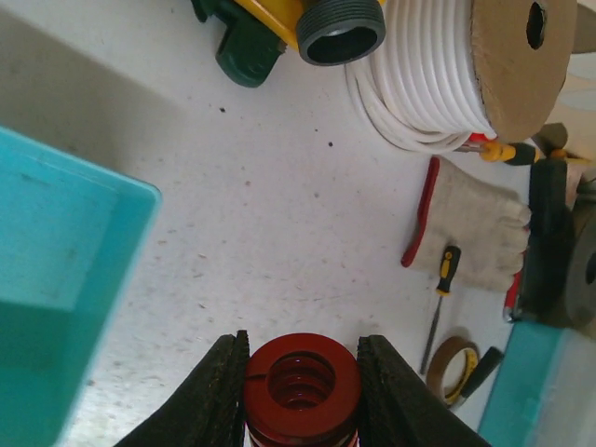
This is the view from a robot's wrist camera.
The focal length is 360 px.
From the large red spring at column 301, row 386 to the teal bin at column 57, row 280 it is 21 centimeters.
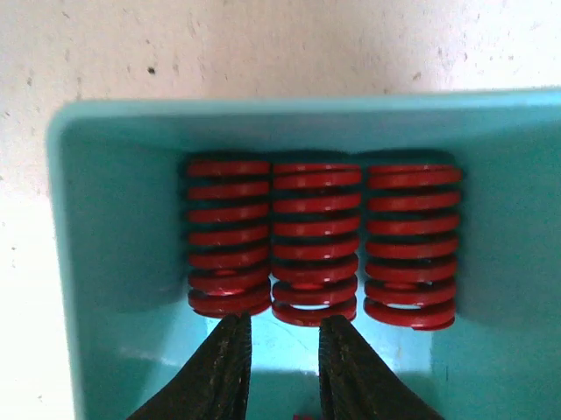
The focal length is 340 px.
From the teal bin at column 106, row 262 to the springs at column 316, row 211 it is 6 centimeters.
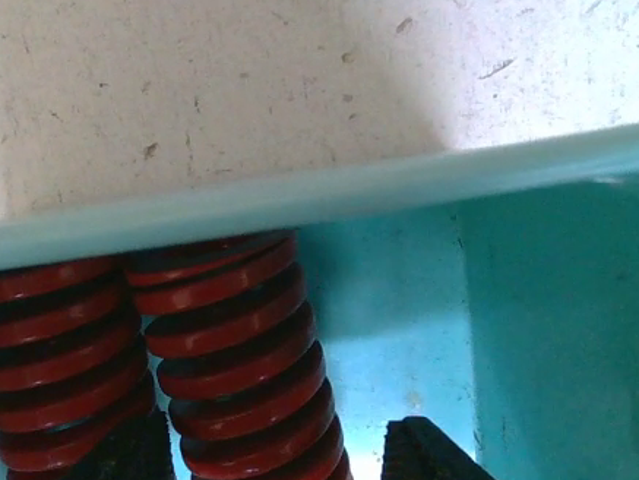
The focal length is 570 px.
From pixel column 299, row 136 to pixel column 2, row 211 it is 6 centimeters.
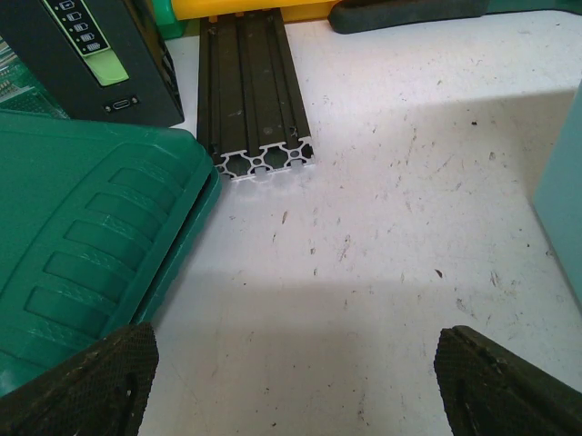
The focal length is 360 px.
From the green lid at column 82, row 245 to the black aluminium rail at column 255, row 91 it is 13 centimeters.
